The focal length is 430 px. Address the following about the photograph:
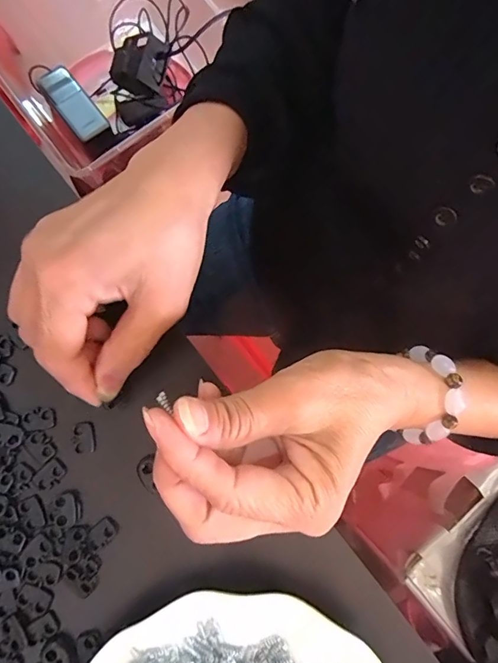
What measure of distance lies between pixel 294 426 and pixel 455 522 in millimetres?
471

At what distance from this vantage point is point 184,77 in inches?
30.75

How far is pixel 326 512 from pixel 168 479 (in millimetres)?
65

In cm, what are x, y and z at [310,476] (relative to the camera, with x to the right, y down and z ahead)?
(2.5, 5.8, 17.3)

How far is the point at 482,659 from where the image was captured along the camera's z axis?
0.500 meters

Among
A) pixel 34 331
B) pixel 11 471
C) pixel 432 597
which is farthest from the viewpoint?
pixel 432 597

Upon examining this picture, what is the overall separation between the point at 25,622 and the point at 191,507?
0.459 ft

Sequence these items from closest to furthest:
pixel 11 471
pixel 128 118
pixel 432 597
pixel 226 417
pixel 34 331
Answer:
1. pixel 226 417
2. pixel 34 331
3. pixel 11 471
4. pixel 432 597
5. pixel 128 118

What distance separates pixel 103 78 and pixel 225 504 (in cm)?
81.3

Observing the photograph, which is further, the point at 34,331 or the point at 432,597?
the point at 432,597

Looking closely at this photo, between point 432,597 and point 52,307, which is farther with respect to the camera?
point 432,597

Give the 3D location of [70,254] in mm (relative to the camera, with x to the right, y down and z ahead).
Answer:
(-77, -33, 187)

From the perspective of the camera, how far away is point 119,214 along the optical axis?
199mm

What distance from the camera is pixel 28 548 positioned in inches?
9.33

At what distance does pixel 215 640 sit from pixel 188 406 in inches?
5.51

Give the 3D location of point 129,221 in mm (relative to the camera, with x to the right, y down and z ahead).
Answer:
(-55, -50, 198)

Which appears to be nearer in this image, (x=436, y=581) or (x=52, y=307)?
(x=52, y=307)

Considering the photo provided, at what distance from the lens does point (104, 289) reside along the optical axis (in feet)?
0.651

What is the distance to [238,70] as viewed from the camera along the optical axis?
289 millimetres

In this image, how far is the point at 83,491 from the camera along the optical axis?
9.82 inches

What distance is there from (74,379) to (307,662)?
186mm

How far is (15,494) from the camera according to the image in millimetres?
242

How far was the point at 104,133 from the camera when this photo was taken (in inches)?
26.33
